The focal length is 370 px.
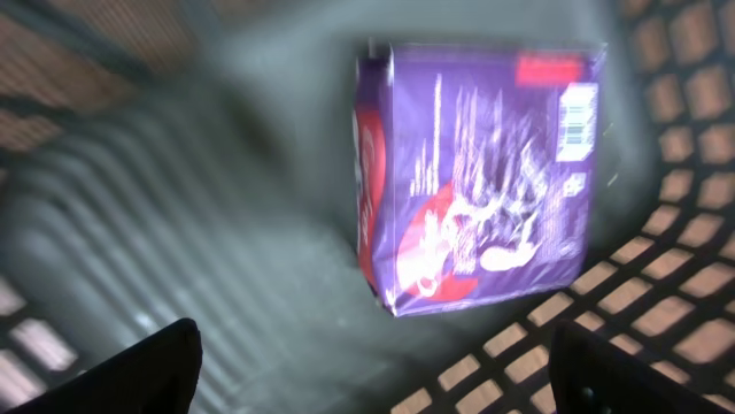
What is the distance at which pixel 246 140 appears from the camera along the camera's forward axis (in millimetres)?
198

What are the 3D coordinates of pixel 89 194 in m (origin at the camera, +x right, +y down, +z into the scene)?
(-0.140, -0.007, 0.185)

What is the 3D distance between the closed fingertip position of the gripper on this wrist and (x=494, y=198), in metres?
0.110

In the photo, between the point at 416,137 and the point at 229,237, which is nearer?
the point at 416,137

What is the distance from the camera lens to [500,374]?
0.214m

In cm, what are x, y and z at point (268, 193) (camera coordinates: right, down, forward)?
(-5.6, -0.8, 20.6)

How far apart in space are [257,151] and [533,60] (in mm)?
144

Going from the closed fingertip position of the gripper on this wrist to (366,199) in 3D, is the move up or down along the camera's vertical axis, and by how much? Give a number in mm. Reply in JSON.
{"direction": "up", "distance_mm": 38}

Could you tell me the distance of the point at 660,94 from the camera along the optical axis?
8.96 inches

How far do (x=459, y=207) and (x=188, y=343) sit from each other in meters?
0.125

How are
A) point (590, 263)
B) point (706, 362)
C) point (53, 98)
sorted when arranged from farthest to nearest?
1. point (590, 263)
2. point (706, 362)
3. point (53, 98)

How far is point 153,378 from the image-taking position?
75 mm

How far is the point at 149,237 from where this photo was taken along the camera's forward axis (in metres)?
0.196

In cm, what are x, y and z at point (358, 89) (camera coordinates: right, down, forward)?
(-0.6, -6.2, 19.5)

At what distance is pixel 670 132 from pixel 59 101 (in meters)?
0.331

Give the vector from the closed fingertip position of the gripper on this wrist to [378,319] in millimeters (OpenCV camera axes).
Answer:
(7, 36, 140)

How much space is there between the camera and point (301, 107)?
20.1 centimetres

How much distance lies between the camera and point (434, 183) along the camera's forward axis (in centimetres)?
16.9

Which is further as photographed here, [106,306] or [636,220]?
[636,220]

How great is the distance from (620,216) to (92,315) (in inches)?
13.18

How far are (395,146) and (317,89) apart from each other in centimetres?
6.7

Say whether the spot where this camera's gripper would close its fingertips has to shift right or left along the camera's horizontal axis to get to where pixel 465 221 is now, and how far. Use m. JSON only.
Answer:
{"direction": "right", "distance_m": 0.047}

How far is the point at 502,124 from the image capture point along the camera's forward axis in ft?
0.565

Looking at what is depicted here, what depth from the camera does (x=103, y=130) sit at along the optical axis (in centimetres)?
17.8

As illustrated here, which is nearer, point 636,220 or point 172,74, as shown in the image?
point 172,74

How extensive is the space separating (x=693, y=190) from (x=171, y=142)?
30.9 centimetres

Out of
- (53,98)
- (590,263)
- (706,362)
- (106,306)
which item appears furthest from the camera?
(590,263)
